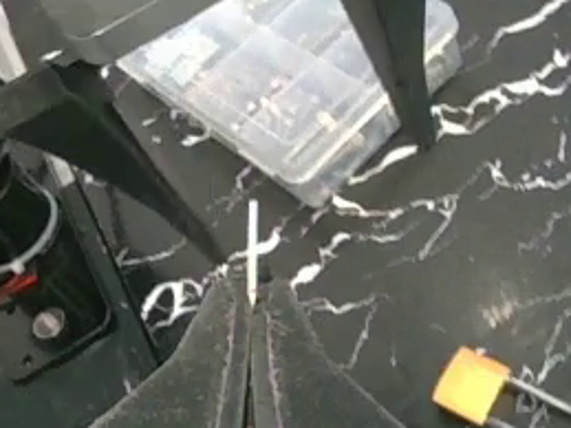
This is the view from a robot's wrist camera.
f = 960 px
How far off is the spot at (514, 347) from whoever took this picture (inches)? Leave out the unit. 16.9
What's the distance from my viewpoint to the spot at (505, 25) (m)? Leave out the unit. 0.537
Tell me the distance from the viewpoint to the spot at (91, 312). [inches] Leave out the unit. 20.6
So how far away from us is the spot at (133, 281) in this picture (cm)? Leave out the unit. 52.9
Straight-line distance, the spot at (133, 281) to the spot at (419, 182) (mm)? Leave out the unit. 165
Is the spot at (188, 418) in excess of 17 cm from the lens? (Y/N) N
